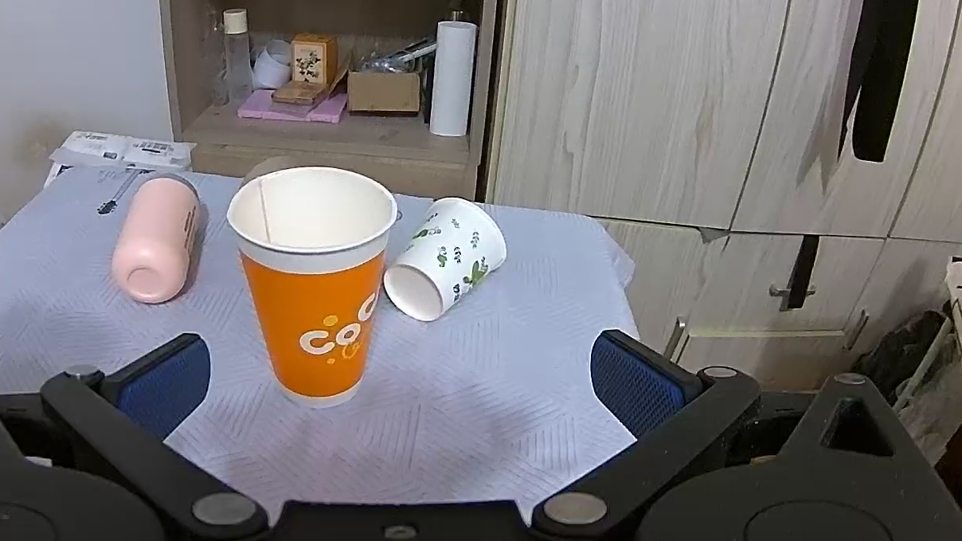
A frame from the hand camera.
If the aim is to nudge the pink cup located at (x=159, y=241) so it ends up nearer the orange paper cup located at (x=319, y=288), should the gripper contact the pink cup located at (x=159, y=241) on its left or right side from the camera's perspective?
left
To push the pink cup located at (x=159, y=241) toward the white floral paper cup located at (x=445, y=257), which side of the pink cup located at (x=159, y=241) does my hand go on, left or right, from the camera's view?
left
